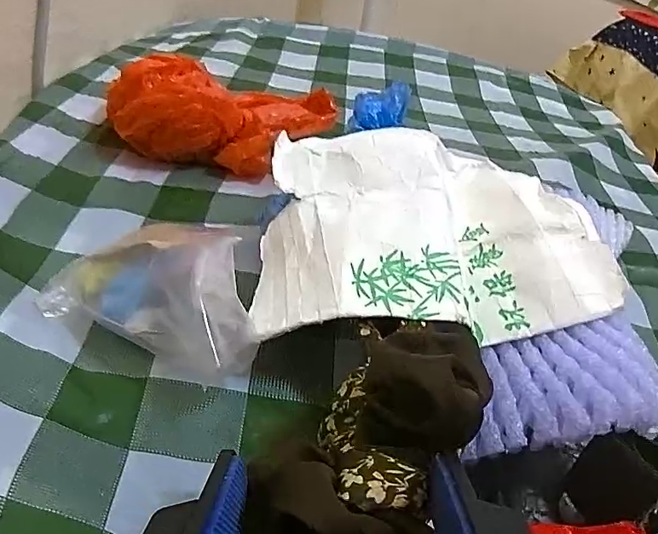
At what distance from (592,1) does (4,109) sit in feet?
5.186

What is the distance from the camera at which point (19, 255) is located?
0.185m

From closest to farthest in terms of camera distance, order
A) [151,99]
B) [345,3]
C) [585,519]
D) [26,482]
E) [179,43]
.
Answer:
[26,482] < [585,519] < [151,99] < [179,43] < [345,3]

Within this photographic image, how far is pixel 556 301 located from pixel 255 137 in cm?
16.4

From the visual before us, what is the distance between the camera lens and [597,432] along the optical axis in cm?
13.1

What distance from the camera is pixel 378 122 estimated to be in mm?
213

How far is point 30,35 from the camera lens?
0.971 ft

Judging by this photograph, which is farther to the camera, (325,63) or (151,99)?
(325,63)

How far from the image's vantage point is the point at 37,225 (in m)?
0.202

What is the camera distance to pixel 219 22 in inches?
19.80

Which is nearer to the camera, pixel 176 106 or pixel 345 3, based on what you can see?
pixel 176 106

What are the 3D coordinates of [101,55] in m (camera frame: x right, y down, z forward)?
(-0.181, -0.175, 0.372)

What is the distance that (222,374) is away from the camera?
0.164m

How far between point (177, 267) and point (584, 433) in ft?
0.431

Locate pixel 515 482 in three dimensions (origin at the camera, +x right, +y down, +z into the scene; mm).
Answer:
(57, 65, 144)

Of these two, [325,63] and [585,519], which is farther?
[325,63]

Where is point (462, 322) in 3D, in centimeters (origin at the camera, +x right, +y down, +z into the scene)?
(3.9, 1.6, 15.1)

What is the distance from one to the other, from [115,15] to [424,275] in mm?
406

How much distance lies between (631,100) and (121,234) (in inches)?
34.74

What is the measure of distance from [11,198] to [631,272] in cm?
30.8

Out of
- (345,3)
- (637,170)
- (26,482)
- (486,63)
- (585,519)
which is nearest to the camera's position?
(26,482)

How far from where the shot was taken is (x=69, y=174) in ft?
0.775

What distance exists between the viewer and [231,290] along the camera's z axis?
0.159 m
